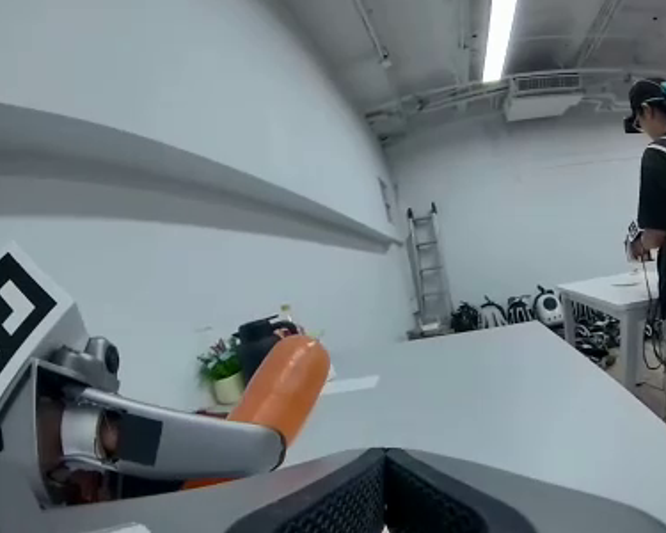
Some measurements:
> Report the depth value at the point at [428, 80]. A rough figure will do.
2.7 metres.
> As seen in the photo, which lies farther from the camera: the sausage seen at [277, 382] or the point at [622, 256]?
The point at [622, 256].
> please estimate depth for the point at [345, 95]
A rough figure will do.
2.5 metres.
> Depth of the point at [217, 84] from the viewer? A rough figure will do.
0.9 metres.
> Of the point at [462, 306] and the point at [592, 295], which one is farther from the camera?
The point at [462, 306].
